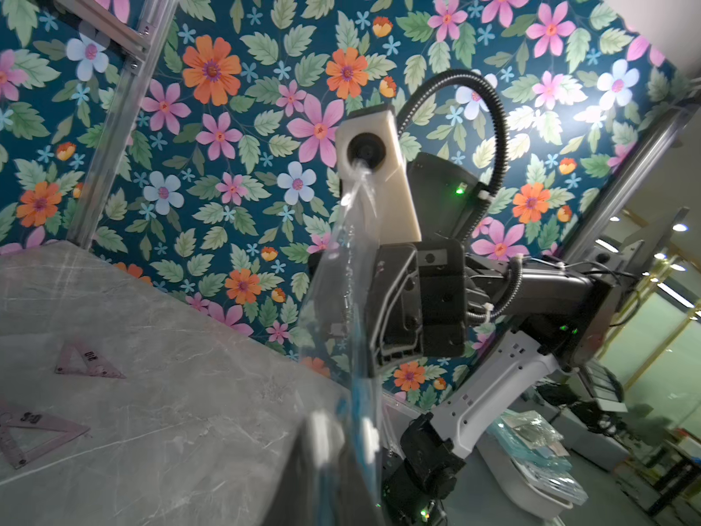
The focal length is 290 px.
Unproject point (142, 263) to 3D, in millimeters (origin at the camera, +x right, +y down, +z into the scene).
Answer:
(-504, 2, 670)

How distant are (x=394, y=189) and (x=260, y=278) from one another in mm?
608

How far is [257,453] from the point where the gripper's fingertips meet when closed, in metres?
0.43

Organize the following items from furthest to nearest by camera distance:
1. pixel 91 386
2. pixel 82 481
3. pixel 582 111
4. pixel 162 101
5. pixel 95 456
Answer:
pixel 582 111
pixel 162 101
pixel 91 386
pixel 95 456
pixel 82 481

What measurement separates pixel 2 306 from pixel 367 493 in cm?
60.4

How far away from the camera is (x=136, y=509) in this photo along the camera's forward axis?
0.965 ft

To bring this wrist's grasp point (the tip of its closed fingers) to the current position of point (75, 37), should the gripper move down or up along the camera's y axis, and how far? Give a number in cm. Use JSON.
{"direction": "up", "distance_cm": 37.9}

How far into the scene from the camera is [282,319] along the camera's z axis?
0.75m

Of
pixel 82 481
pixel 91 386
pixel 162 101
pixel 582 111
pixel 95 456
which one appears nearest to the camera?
pixel 82 481

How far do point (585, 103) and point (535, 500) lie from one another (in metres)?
0.86

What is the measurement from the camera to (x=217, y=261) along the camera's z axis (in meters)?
0.69

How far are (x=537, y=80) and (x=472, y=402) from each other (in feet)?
2.12

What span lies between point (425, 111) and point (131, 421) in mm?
744

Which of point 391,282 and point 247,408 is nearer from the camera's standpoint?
point 391,282

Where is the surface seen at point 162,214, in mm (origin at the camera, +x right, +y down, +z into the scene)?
(-437, -106, 648)

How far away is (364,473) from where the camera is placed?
7.0cm

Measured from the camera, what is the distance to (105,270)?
0.58m

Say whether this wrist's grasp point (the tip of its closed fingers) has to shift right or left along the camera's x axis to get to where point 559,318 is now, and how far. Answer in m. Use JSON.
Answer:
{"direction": "right", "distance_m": 0.291}

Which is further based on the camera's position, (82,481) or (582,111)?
(582,111)

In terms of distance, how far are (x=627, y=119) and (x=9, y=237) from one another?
1282 millimetres

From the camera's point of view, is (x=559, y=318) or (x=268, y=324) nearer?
(x=559, y=318)

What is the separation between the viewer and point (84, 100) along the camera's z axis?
48.8cm

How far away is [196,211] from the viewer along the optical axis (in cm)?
65.7

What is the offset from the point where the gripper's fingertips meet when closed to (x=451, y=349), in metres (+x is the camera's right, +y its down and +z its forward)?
(0.069, -0.001, 0.091)

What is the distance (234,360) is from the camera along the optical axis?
58.5cm

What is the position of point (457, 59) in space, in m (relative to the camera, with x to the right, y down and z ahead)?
(0.223, -0.403, 0.646)

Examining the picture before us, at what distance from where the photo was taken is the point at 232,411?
0.48 metres
